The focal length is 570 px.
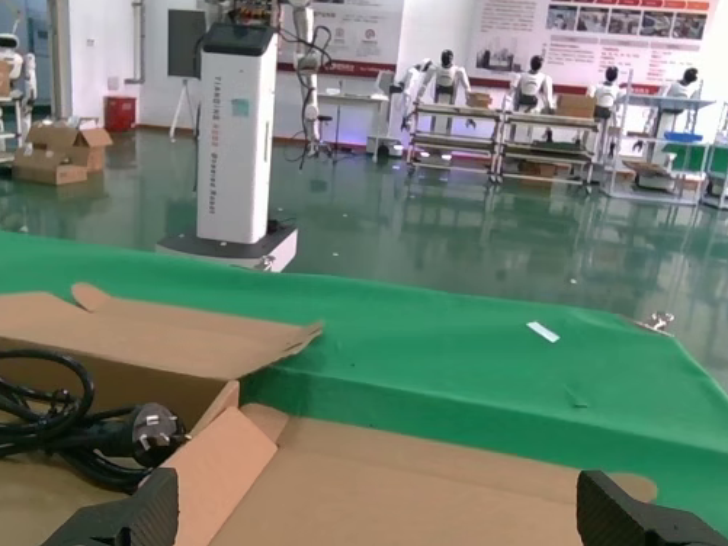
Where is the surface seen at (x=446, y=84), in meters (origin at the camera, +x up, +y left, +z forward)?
(1.923, -0.842, 5.776)

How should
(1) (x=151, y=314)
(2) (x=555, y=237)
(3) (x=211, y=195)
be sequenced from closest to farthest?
1. (1) (x=151, y=314)
2. (3) (x=211, y=195)
3. (2) (x=555, y=237)

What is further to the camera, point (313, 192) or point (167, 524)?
point (313, 192)

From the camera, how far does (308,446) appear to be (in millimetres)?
451

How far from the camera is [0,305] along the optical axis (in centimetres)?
54.3

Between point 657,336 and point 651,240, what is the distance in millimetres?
4014

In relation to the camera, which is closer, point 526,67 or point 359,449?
point 359,449

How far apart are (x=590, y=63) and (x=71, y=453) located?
663.3 cm

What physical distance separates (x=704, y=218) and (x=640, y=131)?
1.245m

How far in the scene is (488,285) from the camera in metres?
3.153

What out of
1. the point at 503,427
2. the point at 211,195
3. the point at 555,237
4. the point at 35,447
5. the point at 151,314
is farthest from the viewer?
the point at 555,237

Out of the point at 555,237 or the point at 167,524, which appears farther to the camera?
the point at 555,237

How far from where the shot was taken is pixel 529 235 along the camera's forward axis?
412.1 centimetres

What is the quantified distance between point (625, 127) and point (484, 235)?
2.870m

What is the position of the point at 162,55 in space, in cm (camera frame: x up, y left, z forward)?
(259.6, 241.3, 655.6)

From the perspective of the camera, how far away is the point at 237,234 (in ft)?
8.471

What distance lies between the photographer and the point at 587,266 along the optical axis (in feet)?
11.765

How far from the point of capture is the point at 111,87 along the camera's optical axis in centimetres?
644.1

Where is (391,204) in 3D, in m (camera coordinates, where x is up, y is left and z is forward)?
(0.562, -0.219, 4.622)

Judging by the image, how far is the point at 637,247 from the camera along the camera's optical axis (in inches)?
160.10

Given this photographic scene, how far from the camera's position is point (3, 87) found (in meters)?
4.498

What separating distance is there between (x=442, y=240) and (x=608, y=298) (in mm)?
1132

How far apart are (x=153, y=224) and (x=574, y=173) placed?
4.207 meters
